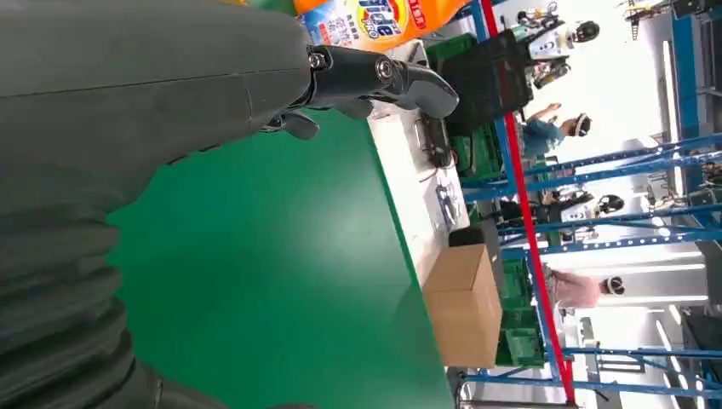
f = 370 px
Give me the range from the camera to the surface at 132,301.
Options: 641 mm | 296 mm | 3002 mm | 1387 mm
296 mm
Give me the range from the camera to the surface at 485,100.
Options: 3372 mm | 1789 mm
1789 mm
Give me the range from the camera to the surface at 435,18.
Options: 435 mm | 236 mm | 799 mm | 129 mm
435 mm
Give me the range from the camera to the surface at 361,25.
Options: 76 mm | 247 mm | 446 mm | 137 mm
446 mm
